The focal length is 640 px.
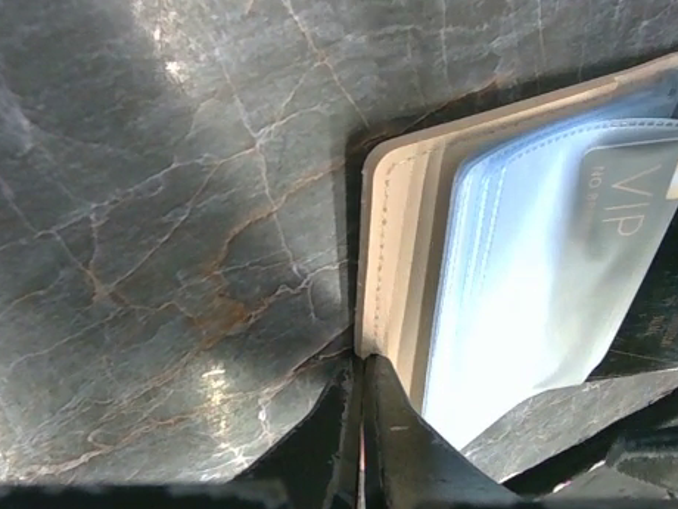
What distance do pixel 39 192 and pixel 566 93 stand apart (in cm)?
9.9

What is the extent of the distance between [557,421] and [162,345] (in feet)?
0.574

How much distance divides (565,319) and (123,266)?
0.114 m

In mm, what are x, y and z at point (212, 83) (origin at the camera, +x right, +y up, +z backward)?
(-18, 24, -93)

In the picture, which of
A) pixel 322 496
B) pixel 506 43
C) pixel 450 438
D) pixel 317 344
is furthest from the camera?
pixel 450 438

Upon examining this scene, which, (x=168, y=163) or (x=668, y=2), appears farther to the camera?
(x=668, y=2)

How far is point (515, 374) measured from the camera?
0.567ft

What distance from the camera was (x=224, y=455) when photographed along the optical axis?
0.145 meters

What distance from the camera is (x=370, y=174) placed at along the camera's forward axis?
0.377 ft

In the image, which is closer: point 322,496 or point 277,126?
point 322,496

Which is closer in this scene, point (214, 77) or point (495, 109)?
point (214, 77)

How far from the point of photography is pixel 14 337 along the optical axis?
101 millimetres

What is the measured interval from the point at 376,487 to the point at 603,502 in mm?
48

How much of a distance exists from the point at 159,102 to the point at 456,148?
0.183 feet

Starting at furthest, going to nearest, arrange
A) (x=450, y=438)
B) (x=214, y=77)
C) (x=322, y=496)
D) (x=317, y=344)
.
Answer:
1. (x=450, y=438)
2. (x=317, y=344)
3. (x=214, y=77)
4. (x=322, y=496)

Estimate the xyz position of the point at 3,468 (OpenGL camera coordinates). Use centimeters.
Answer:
(-6.0, -3.8, -11.5)

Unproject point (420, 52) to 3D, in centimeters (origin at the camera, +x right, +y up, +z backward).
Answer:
(1.4, 3.3, -10.8)

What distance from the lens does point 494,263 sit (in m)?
0.141

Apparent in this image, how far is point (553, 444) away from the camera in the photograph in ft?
0.823

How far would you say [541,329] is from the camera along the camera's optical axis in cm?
16.6

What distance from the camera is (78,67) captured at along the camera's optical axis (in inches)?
3.28

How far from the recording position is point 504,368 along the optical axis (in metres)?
0.168
